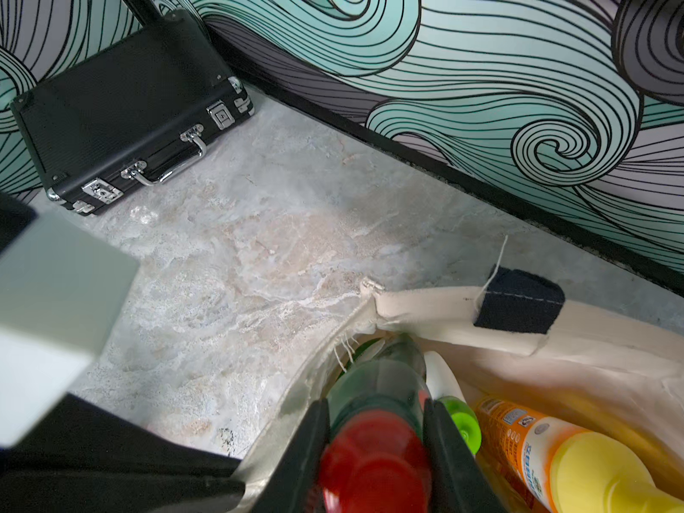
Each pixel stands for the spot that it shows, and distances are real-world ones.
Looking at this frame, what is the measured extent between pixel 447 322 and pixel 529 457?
11.6 cm

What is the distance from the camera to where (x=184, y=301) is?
0.43m

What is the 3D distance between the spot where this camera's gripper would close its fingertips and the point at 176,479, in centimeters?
8.1

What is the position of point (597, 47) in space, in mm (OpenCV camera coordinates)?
(229, -175, 232)

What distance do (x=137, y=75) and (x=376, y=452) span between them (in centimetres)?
60.1

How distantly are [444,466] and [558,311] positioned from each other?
4.48 inches

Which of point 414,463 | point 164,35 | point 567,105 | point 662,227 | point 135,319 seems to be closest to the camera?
point 414,463

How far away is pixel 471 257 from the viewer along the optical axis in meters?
0.38

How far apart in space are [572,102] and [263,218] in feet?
1.34

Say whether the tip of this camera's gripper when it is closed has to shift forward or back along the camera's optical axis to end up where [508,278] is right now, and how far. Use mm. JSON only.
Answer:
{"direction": "forward", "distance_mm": 42}

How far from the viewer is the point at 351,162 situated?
45.3cm

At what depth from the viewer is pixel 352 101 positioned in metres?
0.47

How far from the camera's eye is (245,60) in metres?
0.55

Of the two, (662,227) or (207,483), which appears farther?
(662,227)

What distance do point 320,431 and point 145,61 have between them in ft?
1.97

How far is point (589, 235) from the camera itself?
15.18 inches

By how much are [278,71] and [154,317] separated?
418 millimetres

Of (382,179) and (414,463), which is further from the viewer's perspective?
(382,179)

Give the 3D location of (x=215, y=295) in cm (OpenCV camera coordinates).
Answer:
(-17.3, 5.0, 42.4)

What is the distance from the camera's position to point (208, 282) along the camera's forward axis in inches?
16.99

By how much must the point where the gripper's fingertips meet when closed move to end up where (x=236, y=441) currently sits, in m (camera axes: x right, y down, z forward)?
(-0.136, 0.158, 0.270)

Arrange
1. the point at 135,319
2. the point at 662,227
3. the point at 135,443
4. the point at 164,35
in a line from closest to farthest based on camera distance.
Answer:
1. the point at 135,443
2. the point at 662,227
3. the point at 135,319
4. the point at 164,35

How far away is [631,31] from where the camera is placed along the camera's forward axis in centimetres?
21.0

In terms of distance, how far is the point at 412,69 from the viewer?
36.2 centimetres

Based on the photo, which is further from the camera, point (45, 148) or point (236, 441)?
point (45, 148)

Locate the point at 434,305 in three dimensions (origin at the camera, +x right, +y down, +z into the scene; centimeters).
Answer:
(5.1, 2.5, 15.2)

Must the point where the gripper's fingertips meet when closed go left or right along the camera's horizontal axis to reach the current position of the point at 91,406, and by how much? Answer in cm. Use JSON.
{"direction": "left", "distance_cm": 10.0}
